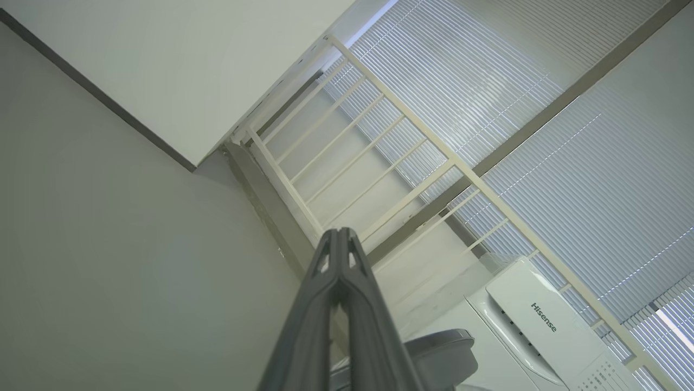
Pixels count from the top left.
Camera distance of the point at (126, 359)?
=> Approximately 23.1 in
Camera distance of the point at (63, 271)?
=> Approximately 24.2 in
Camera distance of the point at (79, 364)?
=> Approximately 20.3 in
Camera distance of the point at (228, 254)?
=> Approximately 43.3 in
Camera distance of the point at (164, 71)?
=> Approximately 43.4 in
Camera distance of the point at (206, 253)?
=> Approximately 39.8 in
